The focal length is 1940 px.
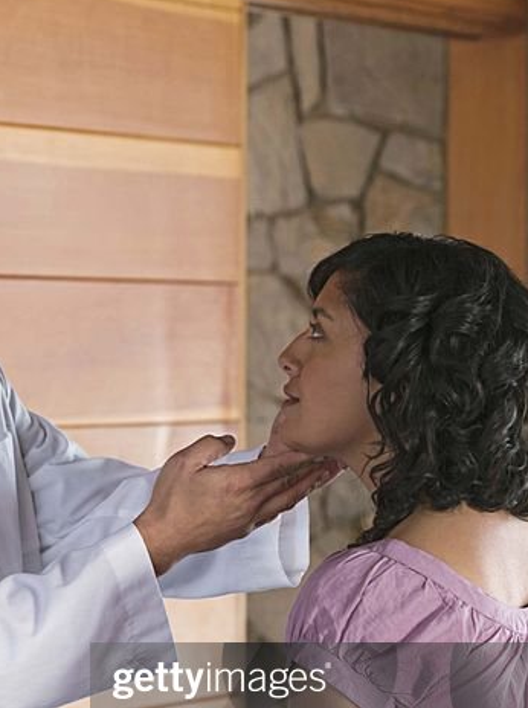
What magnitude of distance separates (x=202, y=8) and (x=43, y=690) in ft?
5.23

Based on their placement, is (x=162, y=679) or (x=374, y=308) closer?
(x=374, y=308)

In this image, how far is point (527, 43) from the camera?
382 centimetres

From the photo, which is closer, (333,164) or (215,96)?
(215,96)

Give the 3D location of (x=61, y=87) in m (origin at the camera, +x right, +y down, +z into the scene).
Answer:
(-0.30, -0.40, 2.89)

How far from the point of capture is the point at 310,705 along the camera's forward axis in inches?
64.8

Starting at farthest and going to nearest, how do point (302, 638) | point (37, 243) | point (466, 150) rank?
point (466, 150), point (37, 243), point (302, 638)

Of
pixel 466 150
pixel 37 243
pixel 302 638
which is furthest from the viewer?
pixel 466 150

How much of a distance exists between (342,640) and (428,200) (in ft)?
9.30

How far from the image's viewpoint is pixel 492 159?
3857 mm

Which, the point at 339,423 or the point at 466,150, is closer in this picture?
the point at 339,423

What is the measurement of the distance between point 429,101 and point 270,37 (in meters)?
0.39

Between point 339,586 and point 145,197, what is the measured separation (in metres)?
1.42

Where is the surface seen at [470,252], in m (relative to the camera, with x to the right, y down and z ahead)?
(0.19, -0.09, 1.80)

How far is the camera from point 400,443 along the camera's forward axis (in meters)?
1.78

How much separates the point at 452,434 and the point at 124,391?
1279mm

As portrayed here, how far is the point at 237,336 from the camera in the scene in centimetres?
316

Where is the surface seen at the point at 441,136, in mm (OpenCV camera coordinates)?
(404, -495, 4493)

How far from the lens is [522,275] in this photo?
3.82 metres

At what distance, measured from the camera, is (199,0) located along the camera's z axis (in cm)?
310

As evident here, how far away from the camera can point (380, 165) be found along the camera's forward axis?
4.44 m

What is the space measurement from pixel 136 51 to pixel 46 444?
930 mm

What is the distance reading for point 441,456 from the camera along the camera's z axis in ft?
5.75
